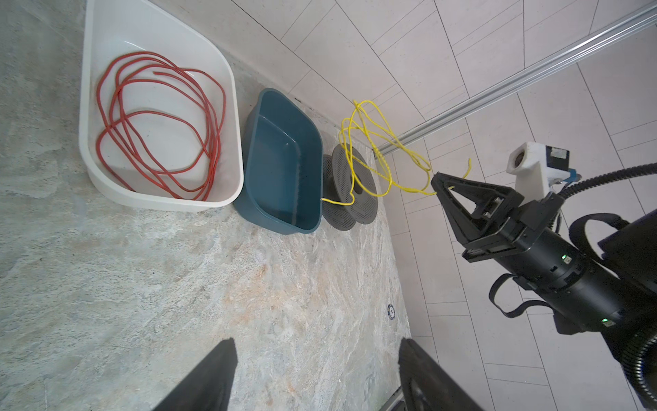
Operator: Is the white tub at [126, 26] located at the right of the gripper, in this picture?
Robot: No.
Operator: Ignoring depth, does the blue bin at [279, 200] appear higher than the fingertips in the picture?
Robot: Yes.
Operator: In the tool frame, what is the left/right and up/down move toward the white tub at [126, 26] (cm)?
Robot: Left 23.9 cm; up 16.3 cm.
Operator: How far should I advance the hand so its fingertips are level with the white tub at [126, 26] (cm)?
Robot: About 30.8 cm.
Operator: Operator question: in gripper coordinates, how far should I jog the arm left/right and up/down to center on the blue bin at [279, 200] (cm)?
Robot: Left 7.0 cm; down 8.4 cm.
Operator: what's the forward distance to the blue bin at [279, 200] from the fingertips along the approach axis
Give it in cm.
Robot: About 35.7 cm.
